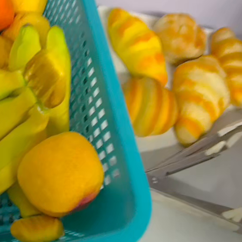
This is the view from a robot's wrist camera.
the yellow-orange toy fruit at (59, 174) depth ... 8.3 inches
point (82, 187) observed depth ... 8.5 inches
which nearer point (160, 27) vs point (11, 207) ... point (11, 207)
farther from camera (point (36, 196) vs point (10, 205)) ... point (10, 205)
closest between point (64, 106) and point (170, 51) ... point (64, 106)
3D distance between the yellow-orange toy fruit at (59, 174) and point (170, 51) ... 10.6 inches
